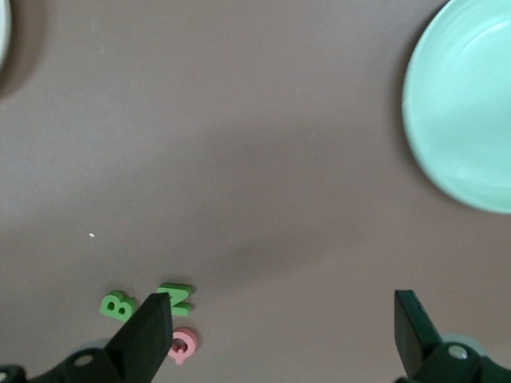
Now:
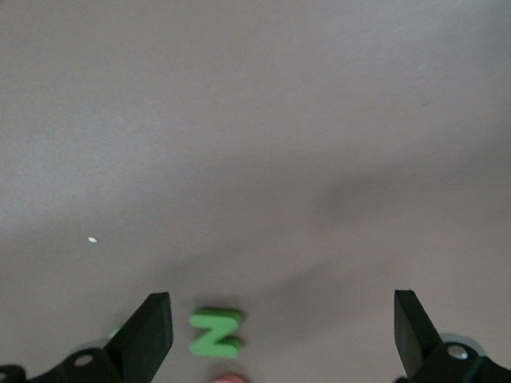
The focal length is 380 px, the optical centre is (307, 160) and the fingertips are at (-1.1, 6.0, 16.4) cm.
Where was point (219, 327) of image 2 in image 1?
[176, 296]
